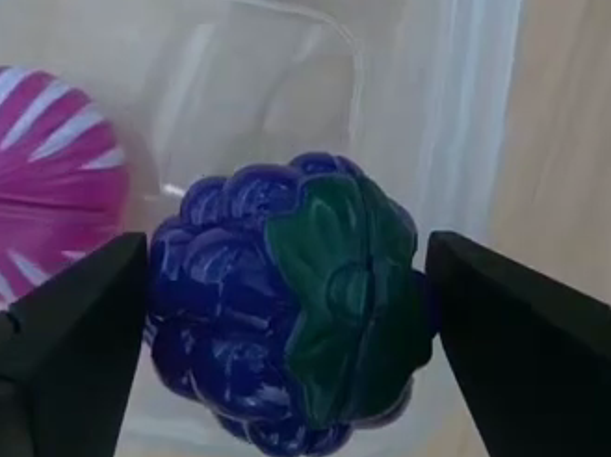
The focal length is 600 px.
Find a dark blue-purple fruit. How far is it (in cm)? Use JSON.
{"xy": [286, 303], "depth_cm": 9.0}
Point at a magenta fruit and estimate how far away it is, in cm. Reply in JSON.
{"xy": [8, 186], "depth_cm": 14.1}
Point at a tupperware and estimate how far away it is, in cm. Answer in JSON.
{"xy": [455, 41], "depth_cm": 16.6}
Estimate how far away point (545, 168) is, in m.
0.163
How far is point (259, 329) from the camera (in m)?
0.090
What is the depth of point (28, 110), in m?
0.141
